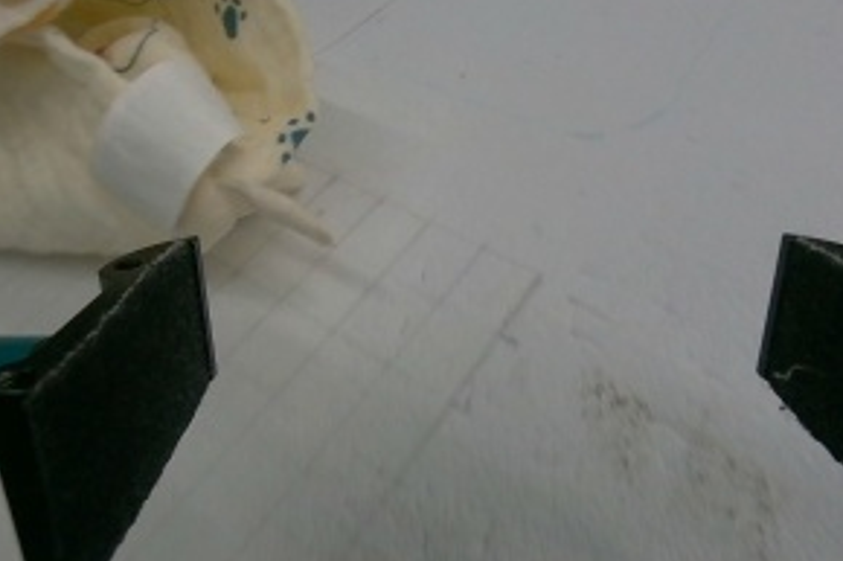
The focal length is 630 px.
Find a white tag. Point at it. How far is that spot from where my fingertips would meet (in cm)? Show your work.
Where the fingertips would meet: at (467, 289), depth ~ 11.2 cm
White tag: at (167, 123), depth ~ 16.4 cm
Ahead = object depth - fingertip depth = 16.4 - 11.2 = 5.2 cm
Right of the fingertips ~ -7.4 cm
Down from the fingertips ~ -3.9 cm
Straight-line distance = sqrt(ahead**2 + right**2 + down**2) = sqrt(5.2**2 + (-7.4)**2 + (-3.9)**2) = 9.8 cm
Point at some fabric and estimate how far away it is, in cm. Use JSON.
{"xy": [27, 4], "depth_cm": 15.5}
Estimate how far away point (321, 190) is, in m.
0.212
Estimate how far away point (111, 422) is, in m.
0.070
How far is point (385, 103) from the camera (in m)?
0.240
